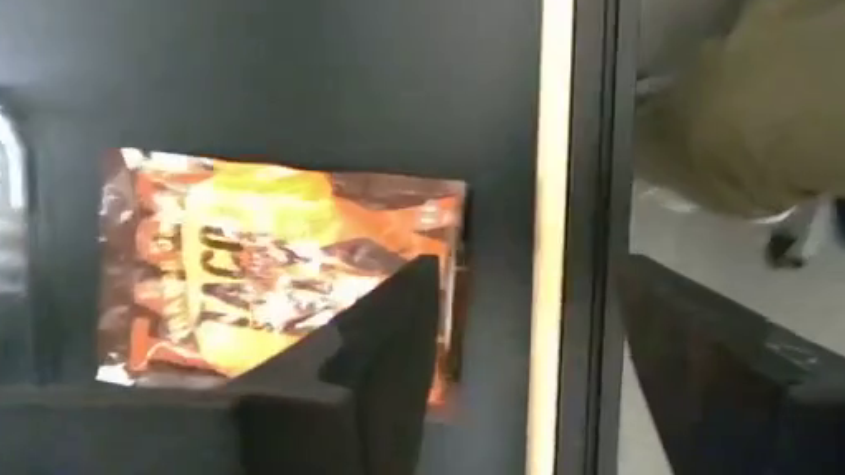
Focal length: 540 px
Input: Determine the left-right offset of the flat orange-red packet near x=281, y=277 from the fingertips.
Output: 7.1 cm to the left.
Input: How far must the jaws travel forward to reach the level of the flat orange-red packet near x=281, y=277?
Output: Approx. 4.5 cm.
